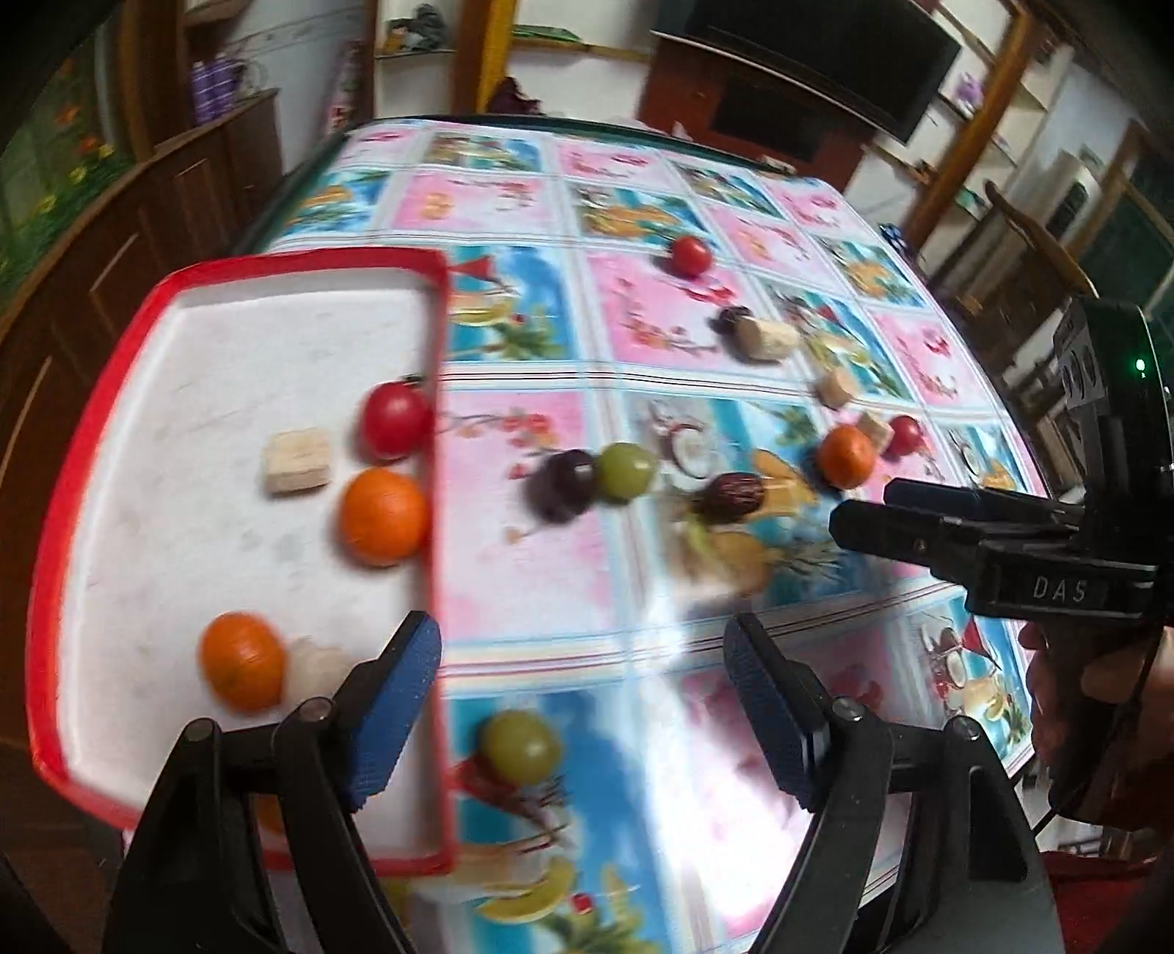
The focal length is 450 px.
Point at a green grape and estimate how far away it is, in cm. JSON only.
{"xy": [624, 472], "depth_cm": 19.0}
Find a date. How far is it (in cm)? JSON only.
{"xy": [731, 494], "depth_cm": 19.8}
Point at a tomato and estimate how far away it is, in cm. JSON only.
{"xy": [394, 420], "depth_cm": 17.2}
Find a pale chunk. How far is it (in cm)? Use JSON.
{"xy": [296, 459], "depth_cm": 15.4}
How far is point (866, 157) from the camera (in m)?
1.283
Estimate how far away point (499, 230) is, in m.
0.299
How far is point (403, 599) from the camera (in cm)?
16.2
